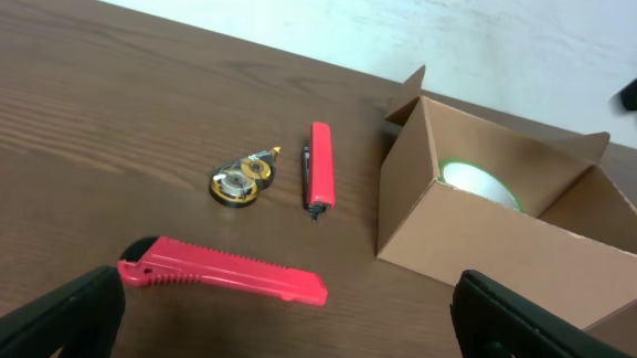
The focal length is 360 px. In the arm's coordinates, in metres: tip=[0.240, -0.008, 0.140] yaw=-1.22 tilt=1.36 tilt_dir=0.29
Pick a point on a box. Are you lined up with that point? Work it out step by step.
Box: pixel (556, 249)
Spot straight below the gripper: below the picture
Gap right in the picture: about 0.216 m
Gap up in the picture: about 0.104 m
Picture right, in the arm's axes = (cos(yaw), sin(yaw)) = (cos(-1.22), sin(-1.22)) = (0.344, -0.939)
Picture up, in the arm's axes = (-sin(yaw), cos(yaw)) = (0.939, 0.344)
Move = gap right * picture right + gap up * picture up = 0.216 * (0.344, -0.939) + 0.104 * (0.939, 0.344) = (0.172, -0.167) m
Goal = tip + move = (0.240, -0.008) + (0.172, -0.167) = (0.412, -0.175) m
Length of the move = sqrt(0.172^2 + (-0.167)^2) = 0.240 m
Lined up (within 0.02 m)? 0.240 >= 0.02, so no
